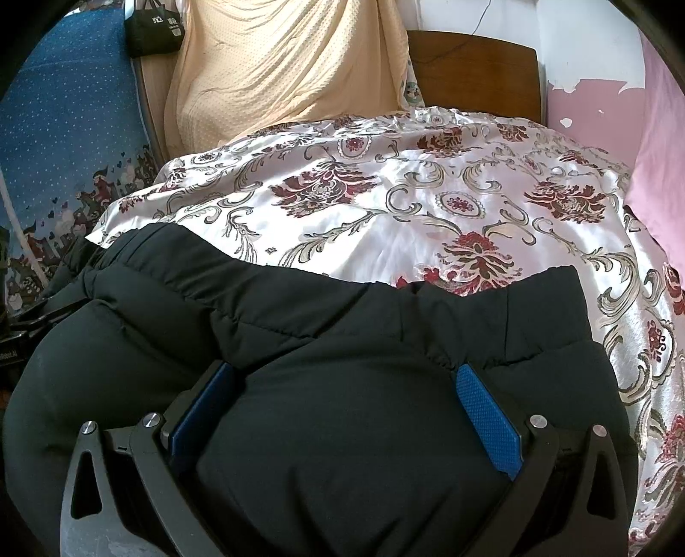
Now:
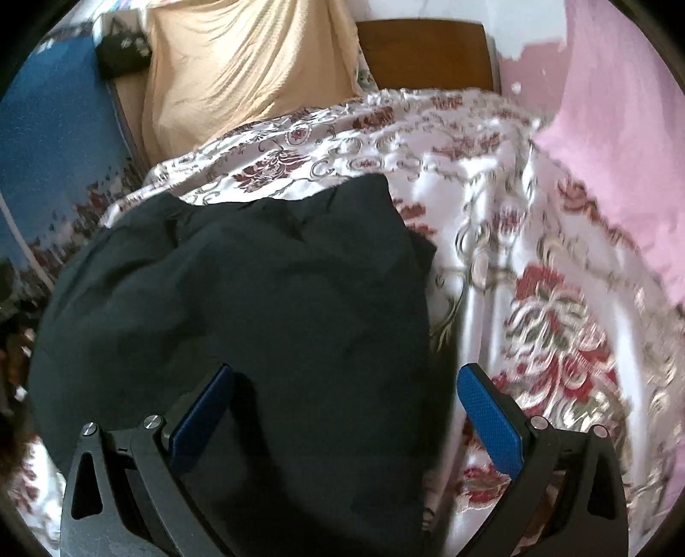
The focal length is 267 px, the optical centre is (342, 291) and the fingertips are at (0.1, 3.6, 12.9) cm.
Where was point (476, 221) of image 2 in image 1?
[633, 343]
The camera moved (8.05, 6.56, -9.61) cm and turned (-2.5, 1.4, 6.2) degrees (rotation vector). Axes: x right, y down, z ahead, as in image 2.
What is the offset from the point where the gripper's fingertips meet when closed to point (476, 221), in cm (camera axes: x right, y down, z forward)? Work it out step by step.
Same point in image 1: (633, 343)
Lens distortion: too large to triangulate
Depth by eye: about 19.4 cm
Right of the camera: about 11.0 cm
Down from the camera: about -5.7 cm
From the fingertips = (right, down, depth) - fingertips = (11.0, -5.7, 19.4) - (0.1, 3.6, 12.9) = (10.9, -9.3, 6.5) cm
Between the fingers? no
